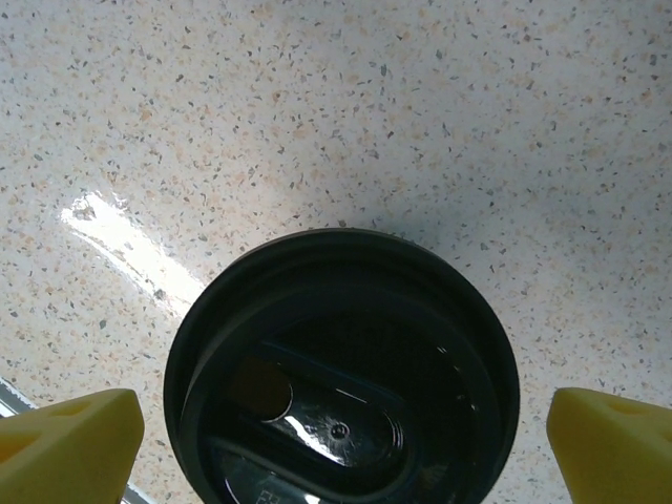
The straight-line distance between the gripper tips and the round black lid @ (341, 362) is 13 millimeters.
